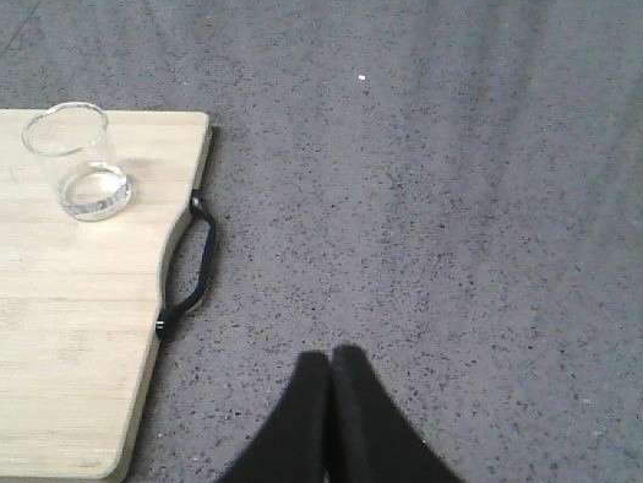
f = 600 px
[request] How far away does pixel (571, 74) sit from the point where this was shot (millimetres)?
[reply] 514
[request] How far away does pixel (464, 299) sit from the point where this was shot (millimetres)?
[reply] 365
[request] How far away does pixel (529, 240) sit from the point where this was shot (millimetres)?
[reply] 394
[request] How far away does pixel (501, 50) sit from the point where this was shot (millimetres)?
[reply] 541
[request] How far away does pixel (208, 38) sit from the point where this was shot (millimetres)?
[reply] 566
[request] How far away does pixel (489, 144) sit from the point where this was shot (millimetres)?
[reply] 458
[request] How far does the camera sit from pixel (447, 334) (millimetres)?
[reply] 350
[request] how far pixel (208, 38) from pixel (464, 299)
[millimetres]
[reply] 359
